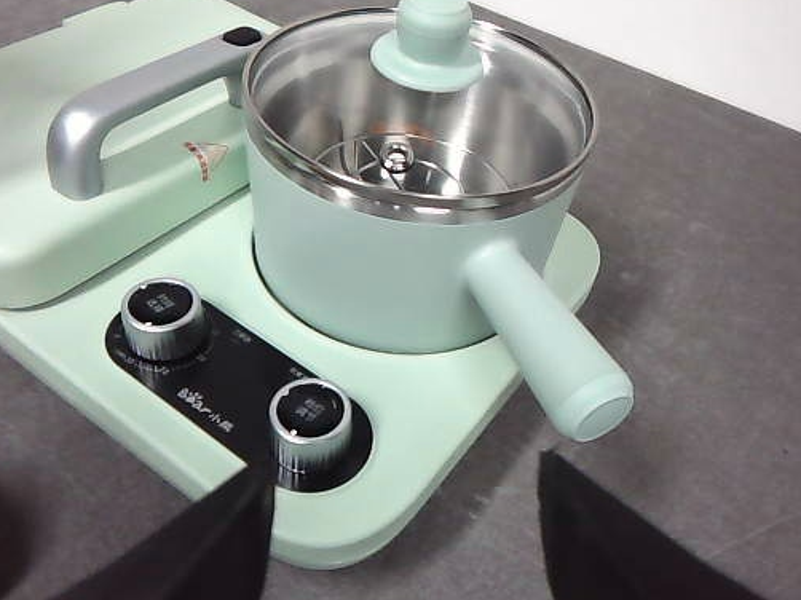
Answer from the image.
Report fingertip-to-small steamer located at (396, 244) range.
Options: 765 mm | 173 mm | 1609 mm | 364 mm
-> 173 mm
